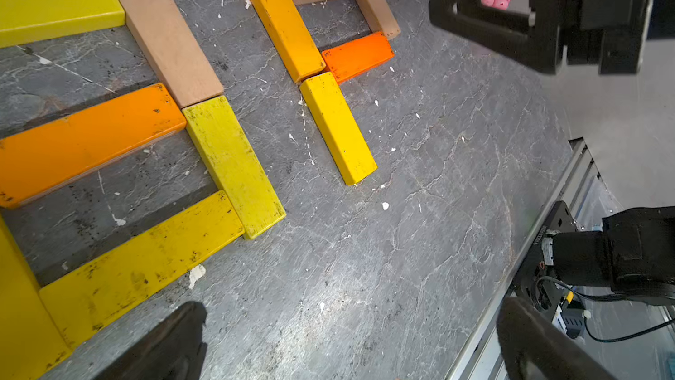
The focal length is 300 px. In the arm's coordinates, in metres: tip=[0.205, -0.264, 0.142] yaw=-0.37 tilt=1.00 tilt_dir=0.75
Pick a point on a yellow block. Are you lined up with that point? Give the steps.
Yellow block: at (26, 7)
Spot straight below the gripper: (241, 303)
Error right in the image ≈ -0.135 m
Error up in the image ≈ 0.137 m
Image right, in the arm's axes = (cos(yaw), sin(yaw)) = (cos(-0.37), sin(-0.37)) = (0.932, -0.362)
Image up, in the arm's axes = (-sin(yaw), cos(yaw)) = (0.362, 0.932)
Move = error right × image right + error up × image up = -0.135 × (0.932, -0.362) + 0.137 × (0.362, 0.932) = (-0.076, 0.177) m
Target = tip + move = (0.205, -0.264) + (-0.076, 0.177) = (0.129, -0.087) m
Distance to move = √((-0.076)² + 0.177²) = 0.193 m
Lined up (within 0.02 m)? 0.193 ≥ 0.02, so no
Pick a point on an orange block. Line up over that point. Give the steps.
Orange block: at (38, 159)
Spot straight below the gripper: (241, 303)
Error right in the image ≈ -0.110 m
Error up in the image ≈ 0.063 m
Image right, in the arm's axes = (cos(yaw), sin(yaw)) = (cos(-0.37), sin(-0.37)) = (0.932, -0.362)
Image up, in the arm's axes = (-sin(yaw), cos(yaw)) = (0.362, 0.932)
Move = error right × image right + error up × image up = -0.110 × (0.932, -0.362) + 0.063 × (0.362, 0.932) = (-0.080, 0.099) m
Target = tip + move = (0.205, -0.264) + (-0.080, 0.099) = (0.125, -0.165) m
Distance to move = √((-0.080)² + 0.099²) = 0.127 m
Lined up to begin with (within 0.02 m)? 0.127 ≥ 0.02, so no
